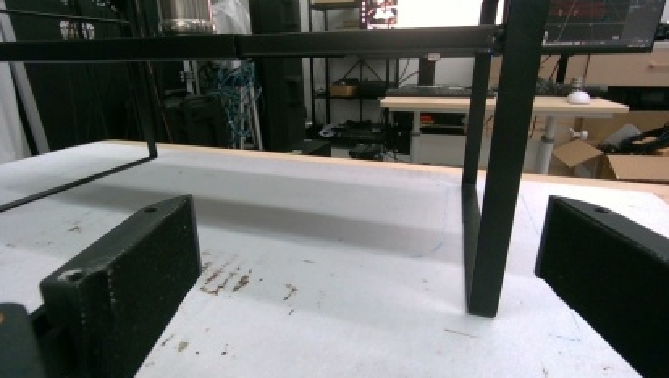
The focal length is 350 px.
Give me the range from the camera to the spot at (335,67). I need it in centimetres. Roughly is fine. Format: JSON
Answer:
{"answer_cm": 331}
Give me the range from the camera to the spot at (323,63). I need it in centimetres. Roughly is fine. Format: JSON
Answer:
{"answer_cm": 334}
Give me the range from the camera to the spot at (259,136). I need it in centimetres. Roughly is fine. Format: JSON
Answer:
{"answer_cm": 252}
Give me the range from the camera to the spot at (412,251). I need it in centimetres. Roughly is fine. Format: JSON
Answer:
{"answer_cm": 26}
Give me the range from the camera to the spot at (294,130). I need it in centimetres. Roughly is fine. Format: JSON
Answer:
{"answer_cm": 260}
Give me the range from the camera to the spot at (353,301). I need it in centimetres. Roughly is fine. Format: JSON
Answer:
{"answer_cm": 21}
